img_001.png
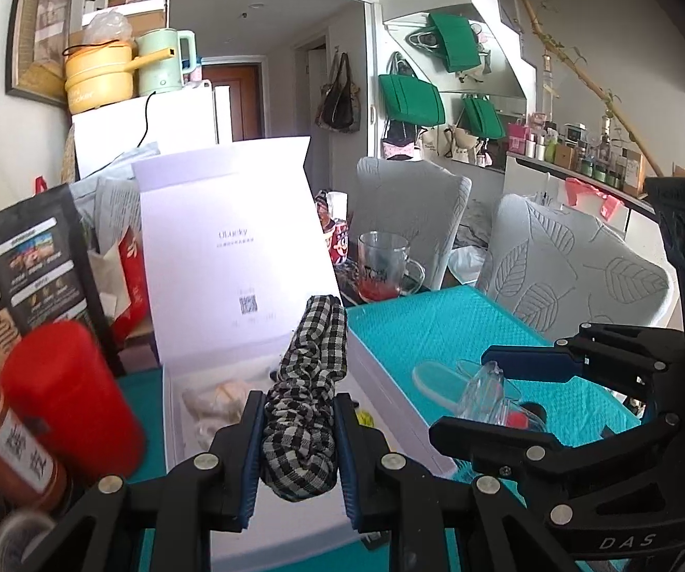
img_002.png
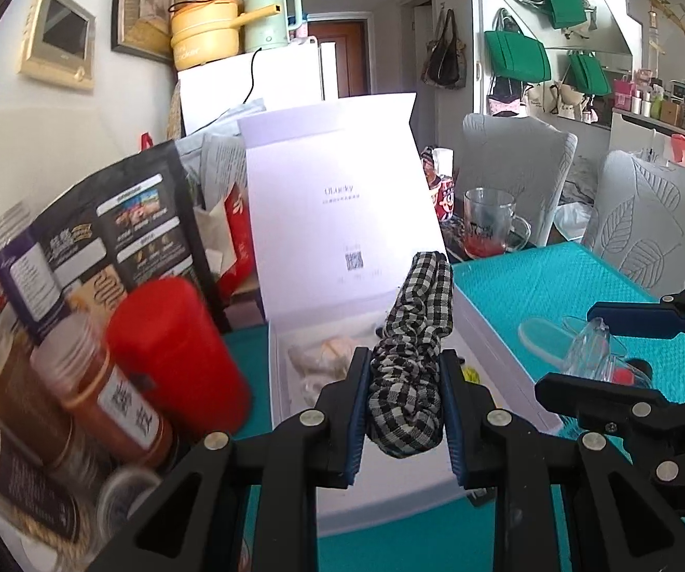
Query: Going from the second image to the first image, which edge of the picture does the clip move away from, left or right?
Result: right
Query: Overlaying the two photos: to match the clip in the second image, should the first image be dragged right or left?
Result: right
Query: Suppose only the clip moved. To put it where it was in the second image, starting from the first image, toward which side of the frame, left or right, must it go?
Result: right
